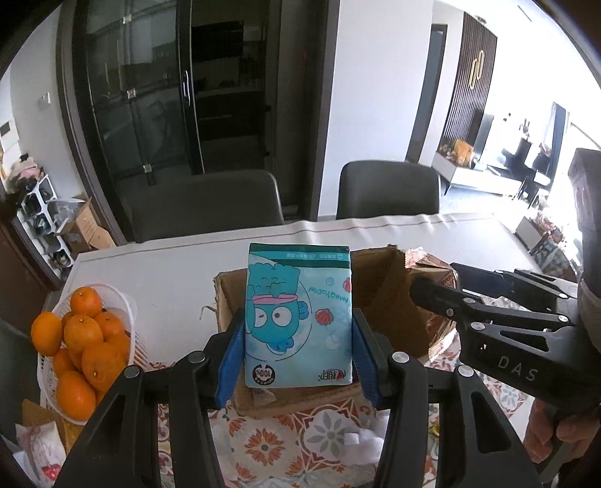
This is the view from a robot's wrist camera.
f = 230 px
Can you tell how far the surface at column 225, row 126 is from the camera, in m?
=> Looks like 2.578 metres.
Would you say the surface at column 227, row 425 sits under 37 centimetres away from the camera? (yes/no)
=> Yes.
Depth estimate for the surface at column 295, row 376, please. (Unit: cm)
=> Depth: 9.7 centimetres.
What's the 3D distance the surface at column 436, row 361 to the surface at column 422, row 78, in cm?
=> It comes to 150.4 centimetres.
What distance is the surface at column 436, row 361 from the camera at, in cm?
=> 32.0 centimetres from the camera.
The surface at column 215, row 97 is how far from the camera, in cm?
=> About 225.5 centimetres.
